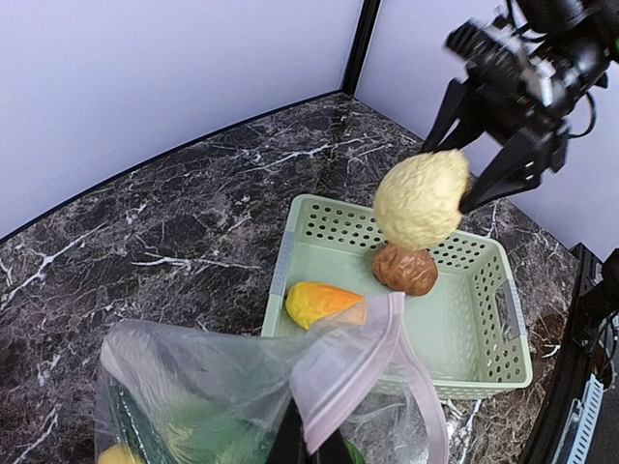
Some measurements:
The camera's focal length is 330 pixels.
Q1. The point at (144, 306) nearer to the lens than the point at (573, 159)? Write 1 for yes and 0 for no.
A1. 1

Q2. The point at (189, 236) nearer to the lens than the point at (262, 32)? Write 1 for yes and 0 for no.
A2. 1

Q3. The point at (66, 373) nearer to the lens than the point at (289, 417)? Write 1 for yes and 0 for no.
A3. 0

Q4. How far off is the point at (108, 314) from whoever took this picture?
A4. around 33.8 centimeters

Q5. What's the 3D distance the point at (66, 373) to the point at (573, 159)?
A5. around 92.9 centimeters

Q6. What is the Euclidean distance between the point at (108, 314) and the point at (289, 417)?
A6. around 34.8 centimeters

